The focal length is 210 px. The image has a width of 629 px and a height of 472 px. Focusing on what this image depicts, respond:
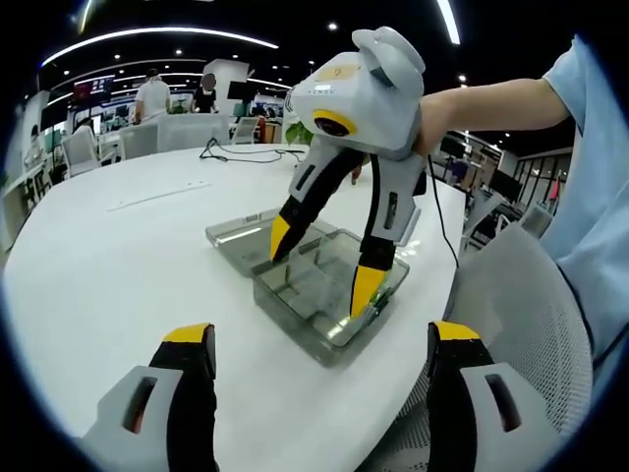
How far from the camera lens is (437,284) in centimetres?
30.5

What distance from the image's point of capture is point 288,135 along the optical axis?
0.644 metres

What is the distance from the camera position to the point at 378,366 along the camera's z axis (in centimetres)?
17.0

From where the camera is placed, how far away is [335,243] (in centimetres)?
30.2

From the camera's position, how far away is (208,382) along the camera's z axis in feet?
0.202

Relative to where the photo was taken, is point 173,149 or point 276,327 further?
point 173,149

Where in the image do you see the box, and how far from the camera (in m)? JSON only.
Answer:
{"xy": [296, 296], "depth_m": 0.233}

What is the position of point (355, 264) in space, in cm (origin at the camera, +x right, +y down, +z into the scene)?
(5.2, 4.3, 30.0)

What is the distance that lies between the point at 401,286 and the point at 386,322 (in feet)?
0.265

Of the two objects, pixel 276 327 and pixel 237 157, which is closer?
pixel 276 327

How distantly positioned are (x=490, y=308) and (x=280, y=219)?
313mm

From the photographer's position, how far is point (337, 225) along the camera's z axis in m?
0.415

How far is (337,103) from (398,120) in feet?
0.120

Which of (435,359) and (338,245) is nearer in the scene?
(435,359)

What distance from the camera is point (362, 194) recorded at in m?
0.638

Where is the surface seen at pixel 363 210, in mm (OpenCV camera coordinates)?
(110, -60, 513)

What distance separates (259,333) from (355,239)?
0.591 feet

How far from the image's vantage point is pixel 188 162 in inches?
24.88
